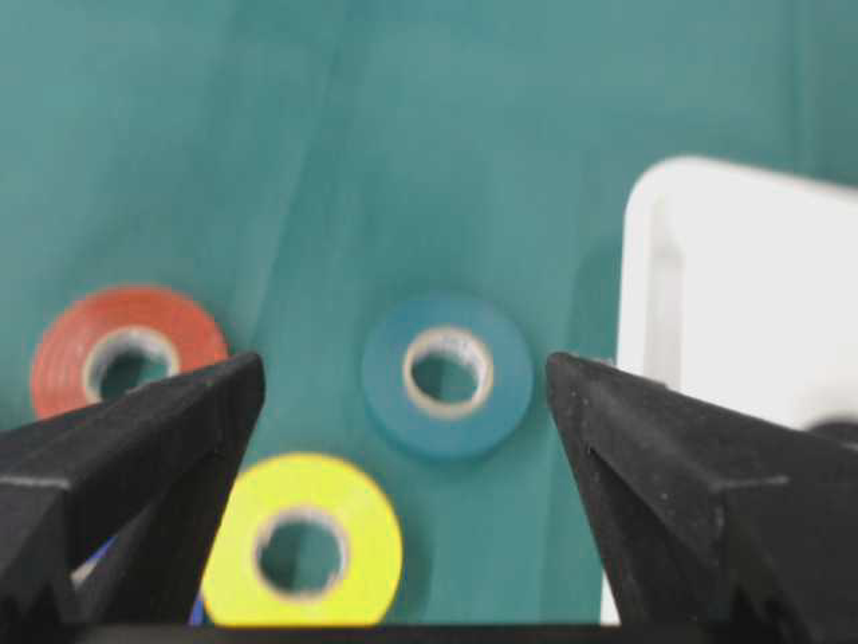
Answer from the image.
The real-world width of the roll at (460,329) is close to sixty-nine millimetres.
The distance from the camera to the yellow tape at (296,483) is three hundred twenty-five millimetres.
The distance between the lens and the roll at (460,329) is three hundred fifty-seven millimetres.
